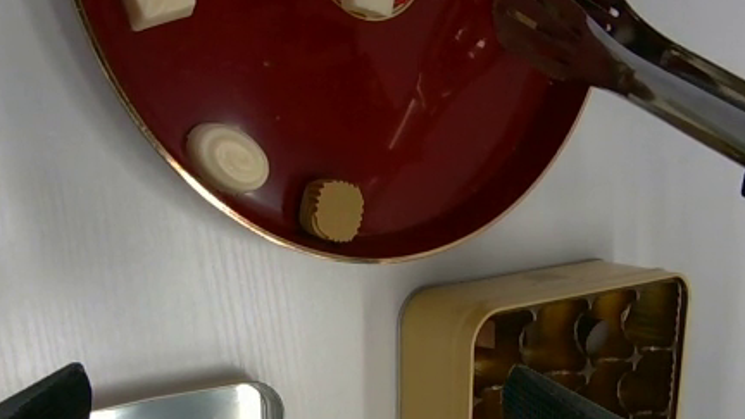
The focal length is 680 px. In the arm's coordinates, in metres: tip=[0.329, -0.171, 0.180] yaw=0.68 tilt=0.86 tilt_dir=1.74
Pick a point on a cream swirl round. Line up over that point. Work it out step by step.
Cream swirl round: at (226, 154)
Where the gripper would land: (109, 287)
Gap right in the image ≈ 0.049 m
Gap up in the image ≈ 0.056 m
Image right, in the arm's axes = (cos(yaw), sin(yaw)) = (cos(0.68), sin(0.68)) = (0.778, 0.629)
Image up, in the arm's axes = (-sin(yaw), cos(yaw)) = (-0.629, 0.778)
Move = gap right * image right + gap up * image up = 0.049 * (0.778, 0.629) + 0.056 * (-0.629, 0.778) = (0.003, 0.074) m
New position = tip + move = (0.329, -0.171) + (0.003, 0.074) = (0.332, -0.097) m
Length of the move = sqrt(0.003^2 + 0.074^2) = 0.074 m
Lined up before the move (within 0.02 m)? 0.074 >= 0.02, so no
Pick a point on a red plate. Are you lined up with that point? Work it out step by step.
Red plate: at (409, 104)
Where the gripper would land: (109, 287)
Gap right in the image ≈ 0.155 m
Gap up in the image ≈ 0.083 m
Image right, in the arm's axes = (cos(yaw), sin(yaw)) = (cos(0.68), sin(0.68)) = (0.778, 0.629)
Image up, in the arm's axes = (-sin(yaw), cos(yaw)) = (-0.629, 0.778)
Move = gap right * image right + gap up * image up = 0.155 * (0.778, 0.629) + 0.083 * (-0.629, 0.778) = (0.068, 0.162) m
New position = tip + move = (0.329, -0.171) + (0.068, 0.162) = (0.397, -0.009) m
Length of the move = sqrt(0.068^2 + 0.162^2) = 0.176 m
Lined up (within 0.02 m)? 0.176 >= 0.02, so no
